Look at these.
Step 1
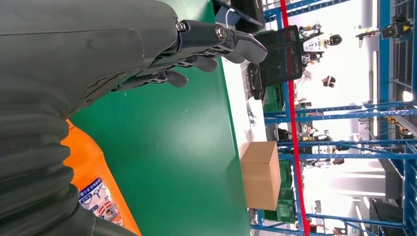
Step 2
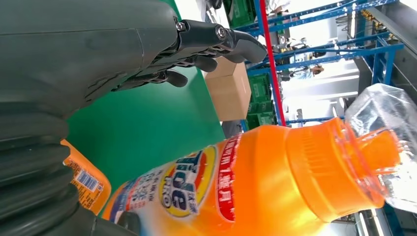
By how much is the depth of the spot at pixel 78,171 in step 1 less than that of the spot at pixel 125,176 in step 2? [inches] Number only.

7.8

